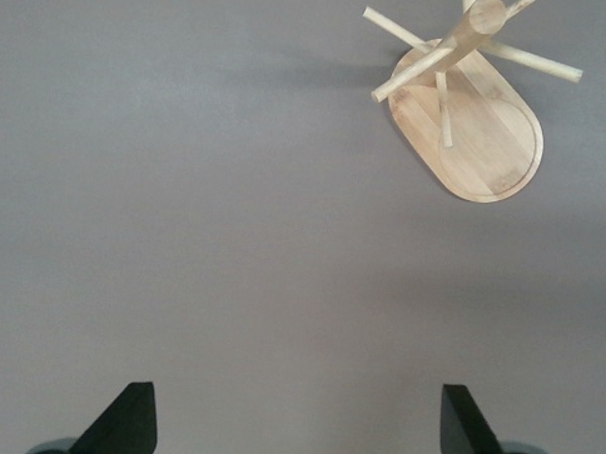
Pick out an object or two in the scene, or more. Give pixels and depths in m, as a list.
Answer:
- peg rack (468, 113): 0.583 m

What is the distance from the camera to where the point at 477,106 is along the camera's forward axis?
0.580 metres

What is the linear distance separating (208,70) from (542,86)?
415 millimetres

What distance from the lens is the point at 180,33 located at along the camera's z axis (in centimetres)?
61.0

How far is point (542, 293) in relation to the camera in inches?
24.42

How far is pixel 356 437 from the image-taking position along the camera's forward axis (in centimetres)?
67.8

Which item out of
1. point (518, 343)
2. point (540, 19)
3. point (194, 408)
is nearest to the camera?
point (540, 19)

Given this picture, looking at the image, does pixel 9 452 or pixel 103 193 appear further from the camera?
pixel 9 452

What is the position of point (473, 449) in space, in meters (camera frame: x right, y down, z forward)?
(0.041, 0.054, 0.114)

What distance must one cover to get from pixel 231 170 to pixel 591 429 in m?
0.605

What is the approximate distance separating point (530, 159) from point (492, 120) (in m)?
0.068

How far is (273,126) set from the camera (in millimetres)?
618

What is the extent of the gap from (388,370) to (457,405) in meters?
0.551

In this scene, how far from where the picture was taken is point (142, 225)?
0.655 m

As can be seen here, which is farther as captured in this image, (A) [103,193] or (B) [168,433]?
(B) [168,433]

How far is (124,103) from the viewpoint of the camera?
0.631 meters

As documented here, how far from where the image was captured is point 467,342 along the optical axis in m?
0.640

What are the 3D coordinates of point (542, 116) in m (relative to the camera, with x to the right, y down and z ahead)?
(0.297, -0.137, 0.585)
